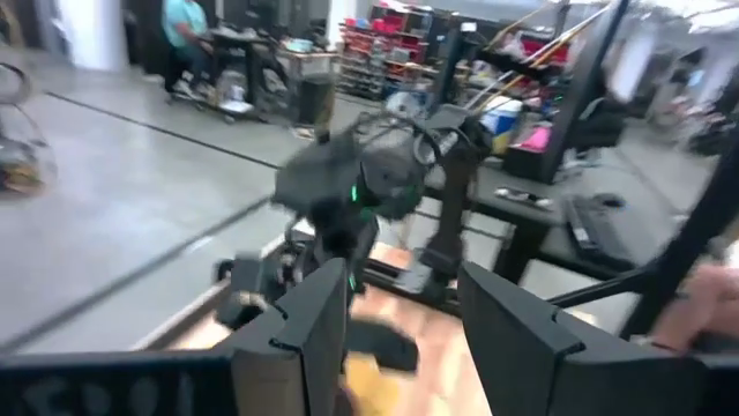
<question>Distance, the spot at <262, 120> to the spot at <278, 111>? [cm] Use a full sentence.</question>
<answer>The distance of the spot at <262, 120> from the spot at <278, 111> is about 24.0 cm.</answer>
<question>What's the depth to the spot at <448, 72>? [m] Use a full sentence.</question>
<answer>The distance from the camera to the spot at <448, 72> is 1.035 m.</answer>
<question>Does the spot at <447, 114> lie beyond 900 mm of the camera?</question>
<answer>no</answer>
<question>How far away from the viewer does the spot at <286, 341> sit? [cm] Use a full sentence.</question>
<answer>The z-distance from the camera to the spot at <286, 341> is 6.1 cm.</answer>
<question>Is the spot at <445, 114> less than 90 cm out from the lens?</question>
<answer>yes</answer>
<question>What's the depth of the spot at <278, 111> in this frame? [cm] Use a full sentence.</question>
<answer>The spot at <278, 111> sits 485.7 cm from the camera.</answer>
